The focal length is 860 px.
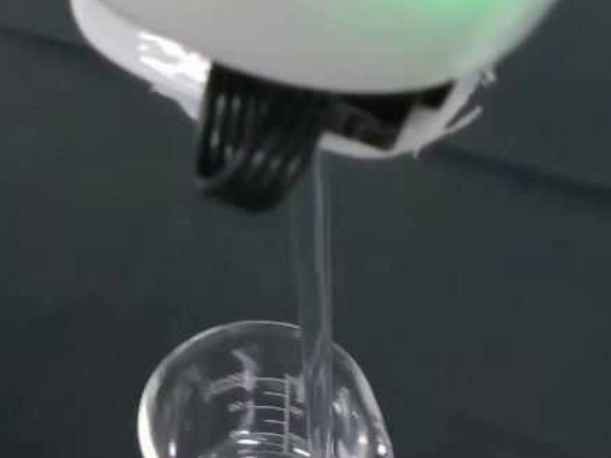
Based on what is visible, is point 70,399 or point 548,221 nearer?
point 70,399

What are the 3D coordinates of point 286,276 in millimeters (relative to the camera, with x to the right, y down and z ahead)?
(-9, 22, 404)

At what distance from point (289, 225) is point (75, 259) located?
0.104 m

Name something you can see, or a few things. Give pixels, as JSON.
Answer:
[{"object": "rod", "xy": [317, 335]}]

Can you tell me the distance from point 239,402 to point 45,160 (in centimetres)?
23.5

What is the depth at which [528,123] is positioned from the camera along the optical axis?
48.8 cm

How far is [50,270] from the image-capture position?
40.4 cm

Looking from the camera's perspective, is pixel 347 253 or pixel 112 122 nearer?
pixel 347 253

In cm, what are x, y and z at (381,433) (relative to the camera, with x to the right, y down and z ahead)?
(2.1, 5.7, 24.2)

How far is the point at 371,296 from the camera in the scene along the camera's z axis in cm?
39.6

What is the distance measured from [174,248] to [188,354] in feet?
0.547

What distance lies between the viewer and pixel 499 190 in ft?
1.470

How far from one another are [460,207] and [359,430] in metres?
0.208

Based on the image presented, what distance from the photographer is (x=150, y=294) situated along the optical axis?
0.394m

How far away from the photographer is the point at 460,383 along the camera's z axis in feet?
1.190

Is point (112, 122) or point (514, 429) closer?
point (514, 429)

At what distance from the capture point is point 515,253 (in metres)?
0.417

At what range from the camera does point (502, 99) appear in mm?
502
